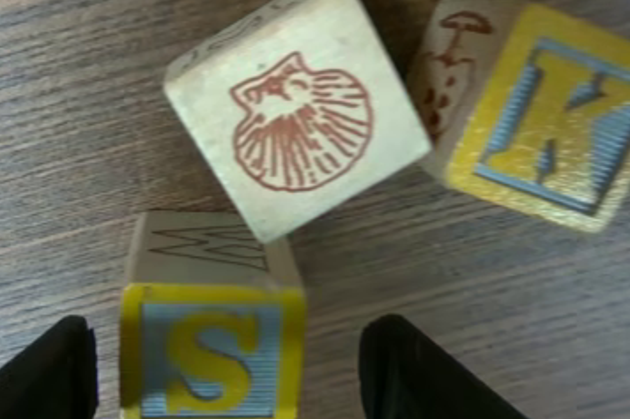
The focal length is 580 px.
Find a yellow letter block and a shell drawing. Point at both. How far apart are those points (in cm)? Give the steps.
Yellow letter block: at (545, 98), depth ~ 8.5 cm
Shell drawing: at (301, 135), depth ~ 8.4 cm
Difference in the image plane ~ 3.7 cm
Depth difference = 8.5 - 8.4 = 0.1 cm
Distance = sqrt(difference in the image plane**2 + depth difference**2) = sqrt(3.7**2 + 0.1**2) = 3.7 cm
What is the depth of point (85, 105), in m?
0.11
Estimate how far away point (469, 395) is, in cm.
6.6
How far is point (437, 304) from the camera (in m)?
0.13
